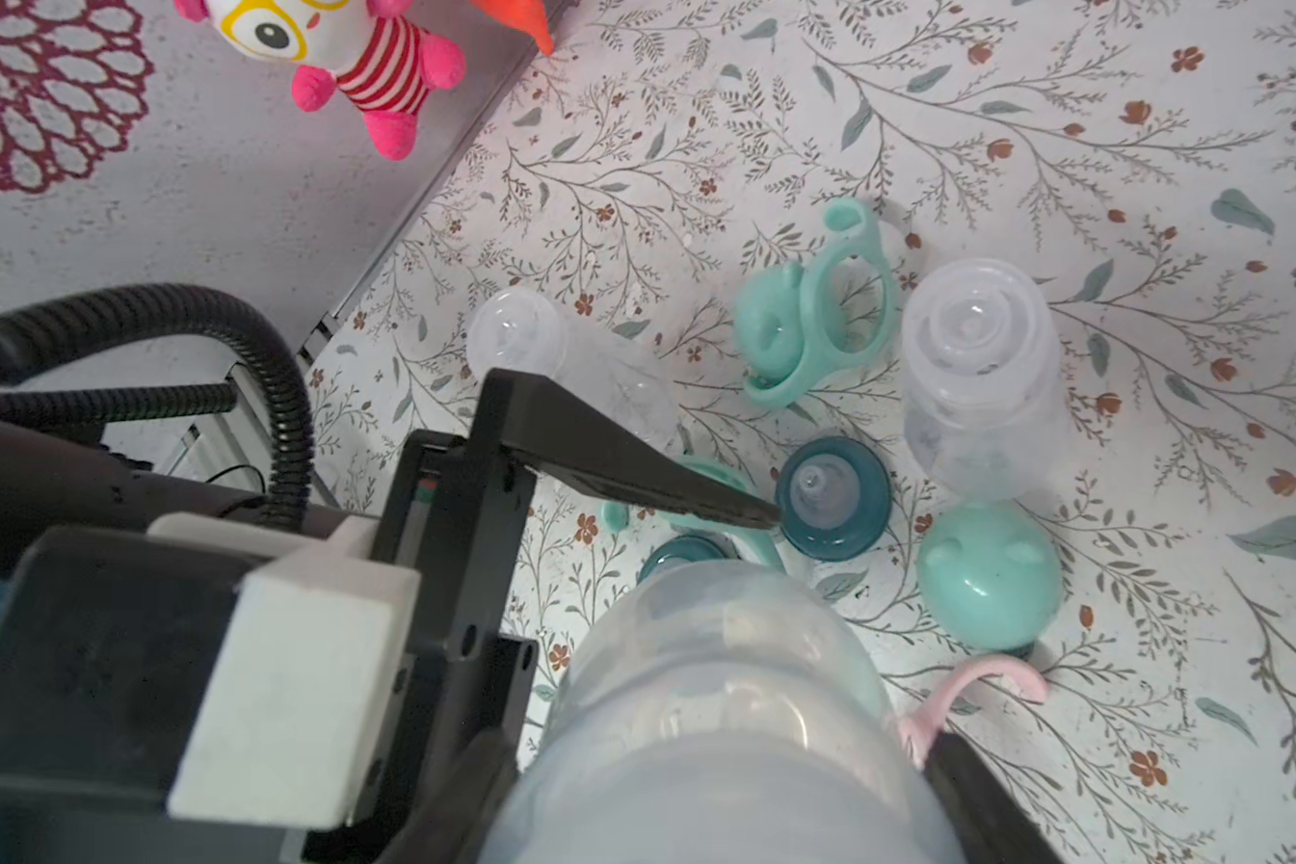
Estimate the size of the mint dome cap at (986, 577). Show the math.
Actual size ≈ 6.3 cm
Endpoints: (943, 628), (1034, 523)
Size in the image = √((1034 - 943)² + (628 - 523)²) = 139 px
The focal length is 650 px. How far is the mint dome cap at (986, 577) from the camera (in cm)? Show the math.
Distance = focal length · actual size / size in the image = 650 · 6.3 / 139 = 29.5 cm
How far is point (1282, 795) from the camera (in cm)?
27.2
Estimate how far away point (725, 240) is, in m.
0.472
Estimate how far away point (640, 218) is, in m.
0.510
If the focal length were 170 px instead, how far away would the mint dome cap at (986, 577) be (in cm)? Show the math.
Distance = focal length · actual size / size in the image = 170 · 6.3 / 139 = 7.7 cm
